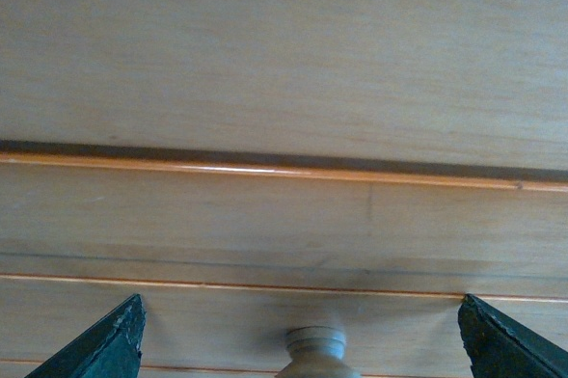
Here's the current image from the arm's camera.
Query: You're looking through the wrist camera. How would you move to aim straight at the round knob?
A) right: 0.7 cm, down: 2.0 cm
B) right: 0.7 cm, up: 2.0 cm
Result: A
